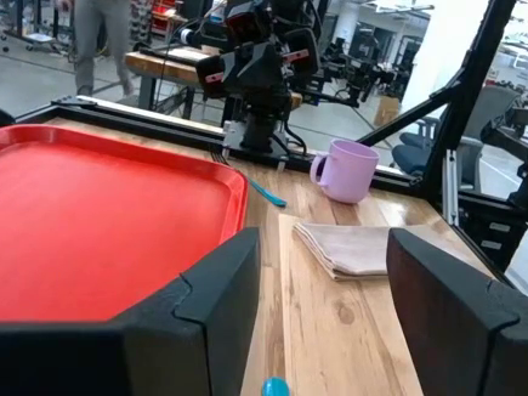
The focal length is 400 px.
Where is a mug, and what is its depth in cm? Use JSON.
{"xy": [352, 158], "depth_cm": 64.3}
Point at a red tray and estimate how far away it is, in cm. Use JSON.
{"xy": [61, 218], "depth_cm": 42.0}
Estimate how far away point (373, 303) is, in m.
0.419
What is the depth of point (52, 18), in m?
4.793
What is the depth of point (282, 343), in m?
0.333
